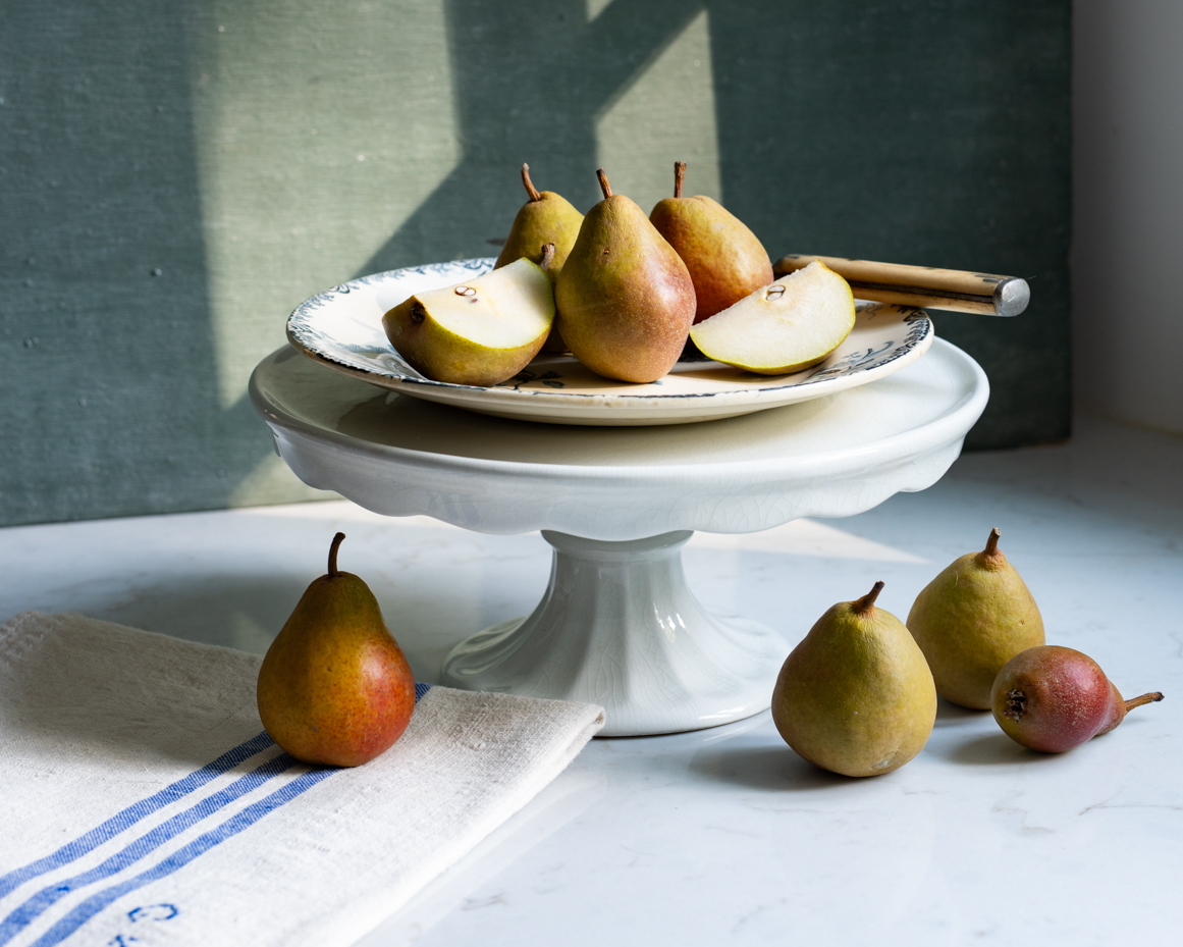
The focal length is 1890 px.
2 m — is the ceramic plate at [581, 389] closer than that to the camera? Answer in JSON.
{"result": true}

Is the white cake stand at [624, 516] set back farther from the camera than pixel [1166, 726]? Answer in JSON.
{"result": false}

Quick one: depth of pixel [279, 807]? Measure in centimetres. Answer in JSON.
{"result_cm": 66.2}

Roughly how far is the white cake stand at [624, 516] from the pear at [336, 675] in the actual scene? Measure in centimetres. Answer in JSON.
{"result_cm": 12.1}

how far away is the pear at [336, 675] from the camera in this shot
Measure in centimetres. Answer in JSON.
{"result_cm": 67.2}

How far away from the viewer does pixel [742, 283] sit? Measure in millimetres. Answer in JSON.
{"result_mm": 723}

